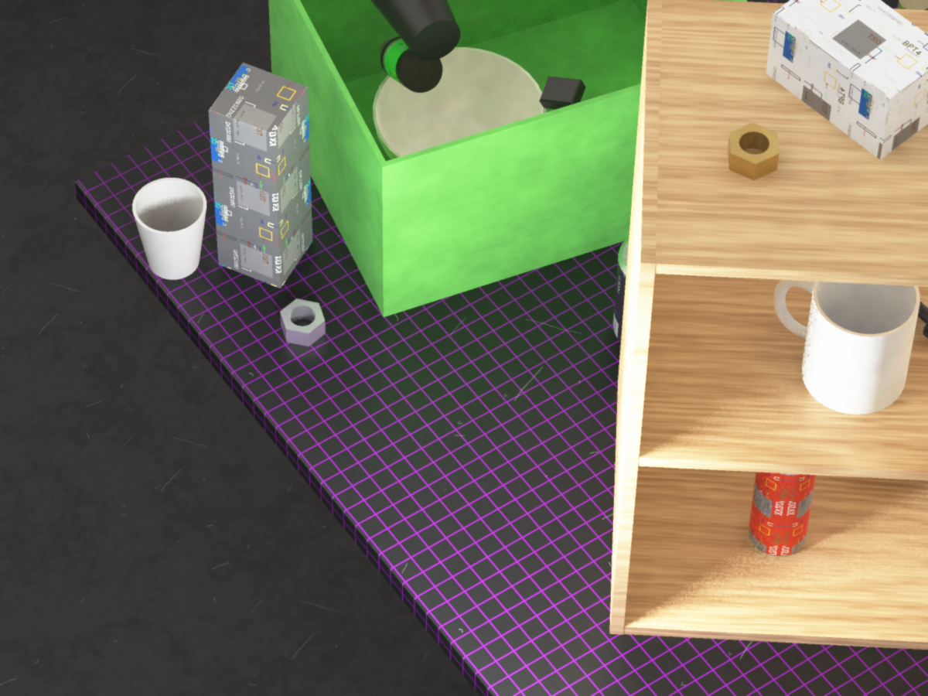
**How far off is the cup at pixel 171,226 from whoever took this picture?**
about 11.3 ft

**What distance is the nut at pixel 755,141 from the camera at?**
about 9.3 ft

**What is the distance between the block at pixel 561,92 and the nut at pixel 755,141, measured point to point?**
about 2.1 ft

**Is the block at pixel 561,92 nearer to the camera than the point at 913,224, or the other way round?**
the point at 913,224

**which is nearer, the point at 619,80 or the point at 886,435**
the point at 886,435

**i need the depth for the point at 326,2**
about 11.5 ft

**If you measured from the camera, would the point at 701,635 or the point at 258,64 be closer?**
the point at 701,635

